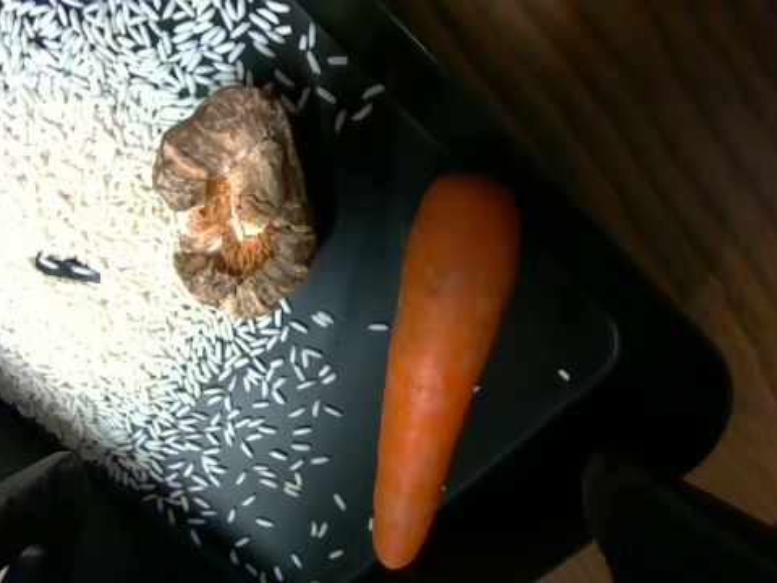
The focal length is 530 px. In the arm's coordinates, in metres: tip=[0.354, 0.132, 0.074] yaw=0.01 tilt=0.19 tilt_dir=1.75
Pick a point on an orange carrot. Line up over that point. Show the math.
Orange carrot: pixel (465, 235)
Going straight down, the gripper lands at: (342, 327)
Error right in the image ≈ 0.031 m
Error up in the image ≈ 0.037 m
Image right, in the arm's axes = (cos(yaw), sin(yaw)) = (cos(0.01), sin(0.01)) = (1.000, 0.010)
Image up, in the arm's axes = (-sin(yaw), cos(yaw)) = (-0.010, 1.000)
Move = error right · image right + error up · image up = 0.031 · (1.000, 0.010) + 0.037 · (-0.010, 1.000) = (0.031, 0.037) m
Target = tip + move = (0.354, 0.132) + (0.031, 0.037) = (0.385, 0.169) m
Distance to move = √(0.031² + 0.037²) = 0.048 m
Lined up before the move (within 0.02 m)? 0.048 ≥ 0.02, so no
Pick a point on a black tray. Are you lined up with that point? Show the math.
Black tray: pixel (594, 326)
Going straight down, the gripper lands at: (342, 327)
Error right in the image ≈ 0.083 m
Error up in the image ≈ 0.003 m
Image right, in the arm's axes = (cos(yaw), sin(yaw)) = (cos(0.01), sin(0.01)) = (1.000, 0.010)
Image up, in the arm's axes = (-sin(yaw), cos(yaw)) = (-0.010, 1.000)
Move = error right · image right + error up · image up = 0.083 · (1.000, 0.010) + 0.003 · (-0.010, 1.000) = (0.083, 0.004) m
Target = tip + move = (0.354, 0.132) + (0.083, 0.004) = (0.437, 0.136) m
Distance to move = √(0.083² + 0.004²) = 0.083 m
Lined up (within 0.02 m)? 0.083 ≥ 0.02, so no
